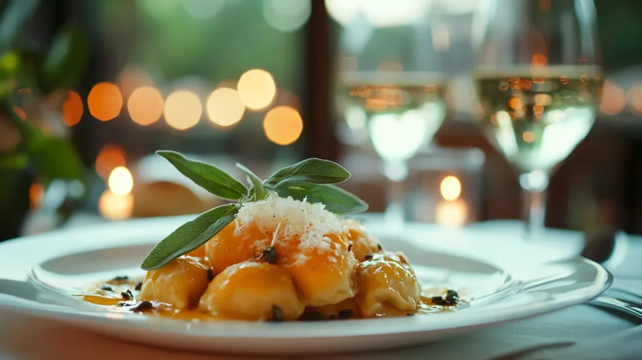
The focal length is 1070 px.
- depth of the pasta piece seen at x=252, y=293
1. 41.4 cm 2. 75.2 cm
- 1
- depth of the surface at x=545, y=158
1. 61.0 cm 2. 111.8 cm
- 1
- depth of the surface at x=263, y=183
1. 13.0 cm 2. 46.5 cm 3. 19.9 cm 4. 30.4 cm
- 2
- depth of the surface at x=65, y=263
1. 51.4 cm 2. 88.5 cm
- 1
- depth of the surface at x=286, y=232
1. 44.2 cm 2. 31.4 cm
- 1
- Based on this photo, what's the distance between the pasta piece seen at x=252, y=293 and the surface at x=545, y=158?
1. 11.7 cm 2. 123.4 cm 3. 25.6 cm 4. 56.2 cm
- 3
